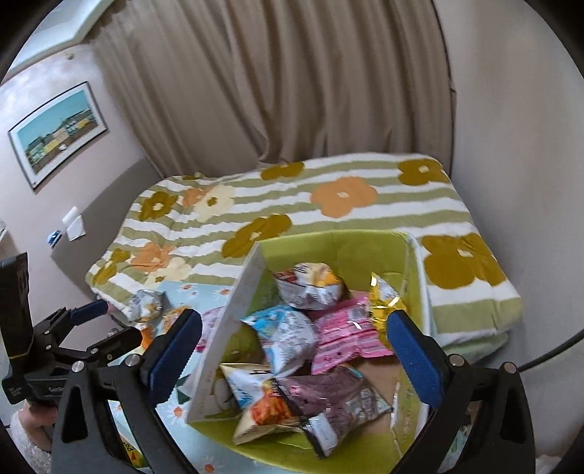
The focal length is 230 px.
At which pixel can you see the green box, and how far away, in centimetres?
[350, 248], 34.6 centimeters

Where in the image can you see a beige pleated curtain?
[277, 80]

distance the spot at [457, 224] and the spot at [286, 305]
66.1 centimeters

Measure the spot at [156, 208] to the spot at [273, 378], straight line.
140.8 centimeters

